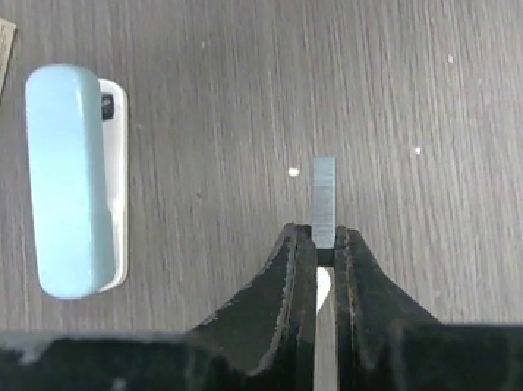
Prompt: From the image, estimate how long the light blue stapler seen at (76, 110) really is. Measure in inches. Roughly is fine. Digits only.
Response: 4

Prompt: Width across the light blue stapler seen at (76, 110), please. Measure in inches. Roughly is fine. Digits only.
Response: 2

